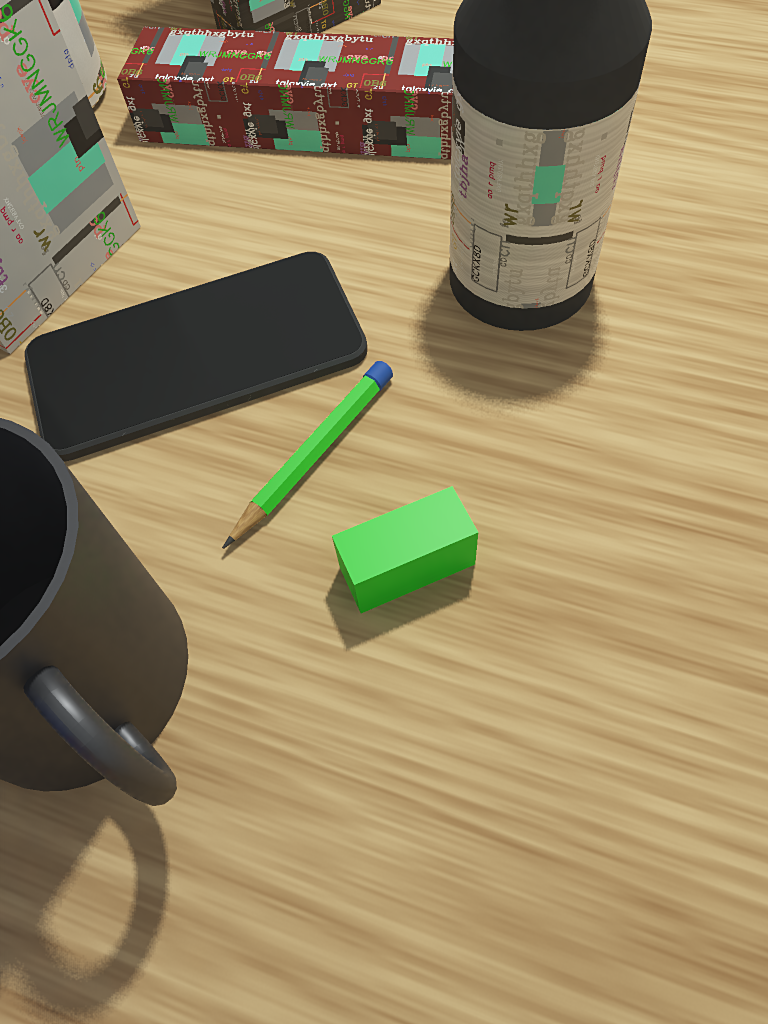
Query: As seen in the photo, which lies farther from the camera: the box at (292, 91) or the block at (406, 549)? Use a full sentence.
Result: Of the box at (292, 91) and the block at (406, 549), the camera is farther from the box.
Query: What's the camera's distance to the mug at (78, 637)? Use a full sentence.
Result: Judging by eye, the mug at (78, 637) is 9 in from the camera.
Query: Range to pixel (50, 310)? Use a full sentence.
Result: Pixel (50, 310) sits 15 in from the camera.
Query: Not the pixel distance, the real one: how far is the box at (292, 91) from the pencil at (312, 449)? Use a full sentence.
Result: The vector from the box at (292, 91) to the pencil at (312, 449) has a length of 8 in.
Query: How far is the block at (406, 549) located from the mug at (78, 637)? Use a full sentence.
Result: The block at (406, 549) and the mug at (78, 637) are 5 in apart.
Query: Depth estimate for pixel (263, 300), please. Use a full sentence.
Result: From where the picture was taken, pixel (263, 300) is about 15 in away.
